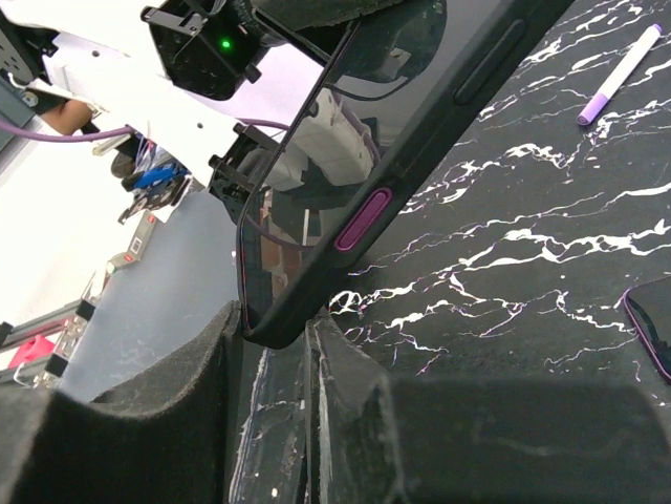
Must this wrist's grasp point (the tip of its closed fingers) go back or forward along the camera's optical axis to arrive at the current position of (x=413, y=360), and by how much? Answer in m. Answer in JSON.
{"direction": "forward", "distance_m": 0.222}

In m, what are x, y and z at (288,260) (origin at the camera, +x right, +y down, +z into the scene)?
(-0.013, 0.002, 0.126)

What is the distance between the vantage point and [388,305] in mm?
421

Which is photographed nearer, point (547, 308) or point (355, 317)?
point (547, 308)

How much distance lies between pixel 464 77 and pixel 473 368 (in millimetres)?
285

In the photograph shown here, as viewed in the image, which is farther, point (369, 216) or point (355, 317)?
point (355, 317)

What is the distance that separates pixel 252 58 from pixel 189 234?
19.48 inches

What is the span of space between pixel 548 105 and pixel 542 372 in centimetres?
28.7

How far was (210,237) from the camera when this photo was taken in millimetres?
697

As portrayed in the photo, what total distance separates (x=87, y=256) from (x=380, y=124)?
3.233 feet

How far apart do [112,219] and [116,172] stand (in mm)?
475

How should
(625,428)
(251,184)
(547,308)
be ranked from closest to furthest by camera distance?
(625,428)
(547,308)
(251,184)

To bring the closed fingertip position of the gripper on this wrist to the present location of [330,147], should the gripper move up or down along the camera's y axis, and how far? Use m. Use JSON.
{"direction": "up", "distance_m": 0.049}

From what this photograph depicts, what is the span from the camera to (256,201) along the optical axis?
0.166 meters

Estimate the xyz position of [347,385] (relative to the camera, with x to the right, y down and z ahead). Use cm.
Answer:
(0.2, 2.3, 7.8)

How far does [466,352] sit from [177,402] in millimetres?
315

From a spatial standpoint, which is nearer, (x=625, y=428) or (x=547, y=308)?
(x=625, y=428)

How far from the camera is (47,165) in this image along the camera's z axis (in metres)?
1.815

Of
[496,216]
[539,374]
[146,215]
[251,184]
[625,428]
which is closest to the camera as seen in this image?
[625,428]

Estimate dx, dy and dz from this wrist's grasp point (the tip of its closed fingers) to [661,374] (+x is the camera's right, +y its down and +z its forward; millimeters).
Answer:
(208, 51, 128)

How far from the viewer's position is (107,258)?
83.1cm

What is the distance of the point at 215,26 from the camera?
0.930 ft

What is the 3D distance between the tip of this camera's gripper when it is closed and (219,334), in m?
0.042

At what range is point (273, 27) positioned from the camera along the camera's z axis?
17.9cm

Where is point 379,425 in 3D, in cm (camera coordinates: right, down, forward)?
(0.4, 1.6, 4.3)

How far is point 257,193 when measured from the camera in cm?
16.8

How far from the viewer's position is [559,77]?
0.492m
